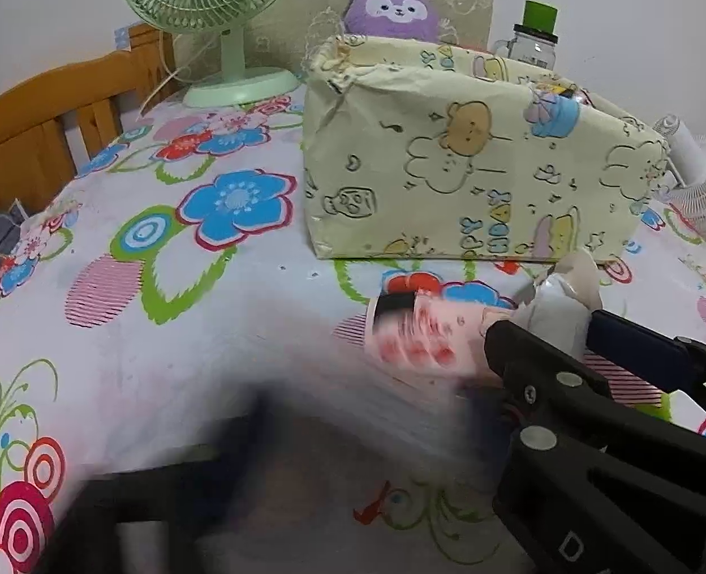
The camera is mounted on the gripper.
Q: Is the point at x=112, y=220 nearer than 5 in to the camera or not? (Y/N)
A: N
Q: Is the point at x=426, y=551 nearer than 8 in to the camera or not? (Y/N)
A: Y
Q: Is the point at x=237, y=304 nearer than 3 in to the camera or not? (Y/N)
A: N
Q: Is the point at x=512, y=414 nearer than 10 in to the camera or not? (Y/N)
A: Y
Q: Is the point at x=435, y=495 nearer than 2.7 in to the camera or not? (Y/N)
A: N
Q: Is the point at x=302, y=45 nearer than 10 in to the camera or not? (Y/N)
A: N
